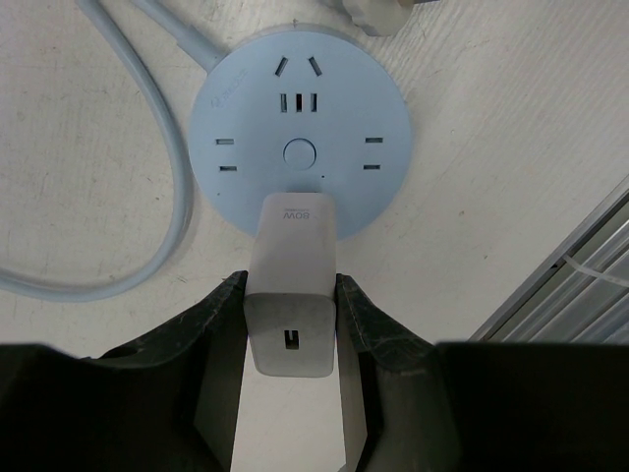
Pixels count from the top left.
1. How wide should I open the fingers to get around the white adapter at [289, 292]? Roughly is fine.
3 cm
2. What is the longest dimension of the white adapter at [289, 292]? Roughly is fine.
8 cm
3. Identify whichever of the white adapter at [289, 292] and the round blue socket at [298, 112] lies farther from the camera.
the round blue socket
